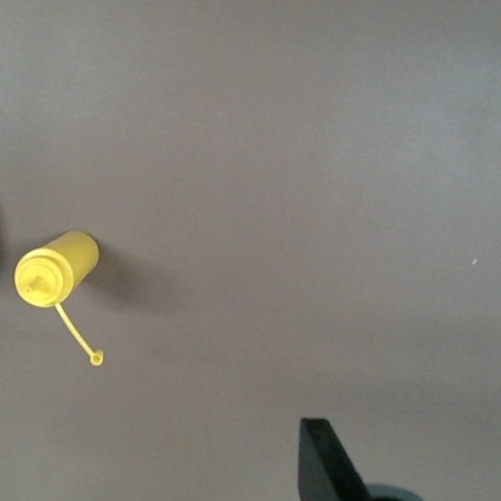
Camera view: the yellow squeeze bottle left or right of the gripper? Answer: left
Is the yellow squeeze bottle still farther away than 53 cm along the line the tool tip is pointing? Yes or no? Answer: no
